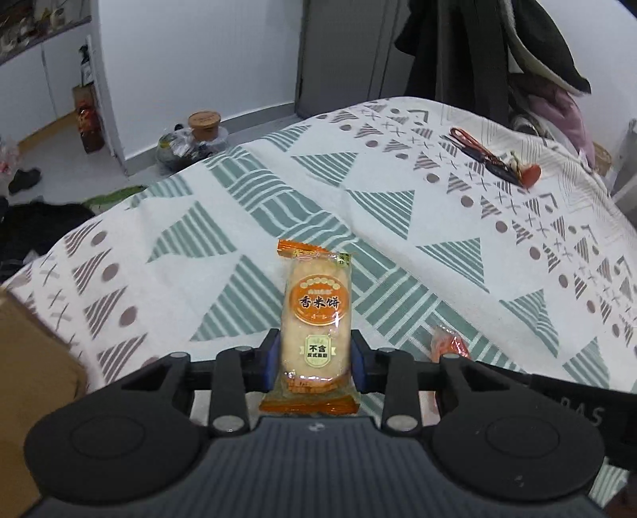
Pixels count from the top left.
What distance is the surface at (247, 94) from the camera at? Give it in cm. About 115.7 cm.
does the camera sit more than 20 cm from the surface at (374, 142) yes
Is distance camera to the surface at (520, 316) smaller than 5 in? no
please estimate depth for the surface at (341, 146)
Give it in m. Looks like 0.318 m.
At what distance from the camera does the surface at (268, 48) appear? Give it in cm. 104.5 cm.
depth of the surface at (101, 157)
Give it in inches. It's about 41.8 in away.
